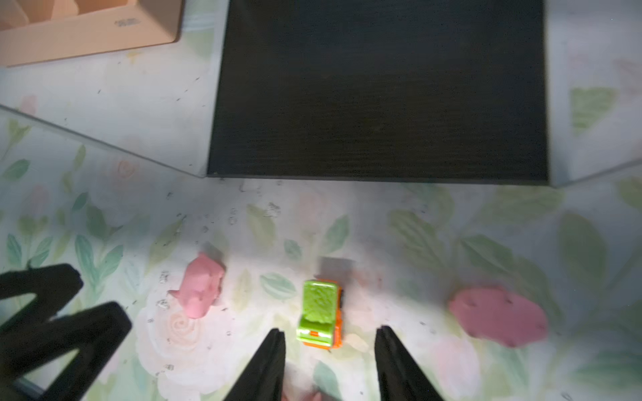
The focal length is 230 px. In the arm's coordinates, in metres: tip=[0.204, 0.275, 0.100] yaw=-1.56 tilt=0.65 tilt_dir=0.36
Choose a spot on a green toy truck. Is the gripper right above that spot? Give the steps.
Green toy truck: at (319, 324)
Where the gripper would land: (354, 291)
Error right in the picture ≈ -0.021 m
Error up in the picture ≈ -0.018 m
Picture right, in the arm's axes = (cos(yaw), sin(yaw)) = (cos(-1.56), sin(-1.56)) = (0.011, -1.000)
Picture up, in the arm's axes = (-sin(yaw), cos(yaw)) = (1.000, 0.011)
Move = error right × picture right + error up × picture up = -0.021 × (0.011, -1.000) + (-0.018) × (1.000, 0.011) = (-0.018, 0.021) m
Target = tip + move = (0.204, 0.275) + (-0.018, 0.021) = (0.186, 0.296) m
Length of the move = √((-0.018)² + 0.021²) = 0.028 m
Lined up (within 0.02 m)? 0.028 ≥ 0.02, so no
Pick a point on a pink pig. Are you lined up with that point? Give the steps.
Pink pig: at (199, 291)
Where the gripper would land: (354, 291)
Error right in the picture ≈ -0.125 m
Error up in the picture ≈ -0.002 m
Picture right, in the arm's axes = (cos(yaw), sin(yaw)) = (cos(-1.56), sin(-1.56)) = (0.011, -1.000)
Picture up, in the arm's axes = (-sin(yaw), cos(yaw)) = (1.000, 0.011)
Move = error right × picture right + error up × picture up = -0.125 × (0.011, -1.000) + (-0.002) × (1.000, 0.011) = (-0.003, 0.125) m
Target = tip + move = (0.204, 0.275) + (-0.003, 0.125) = (0.201, 0.400) m
Length of the move = √((-0.003)² + 0.125²) = 0.125 m
Lined up (within 0.02 m)? 0.125 ≥ 0.02, so no
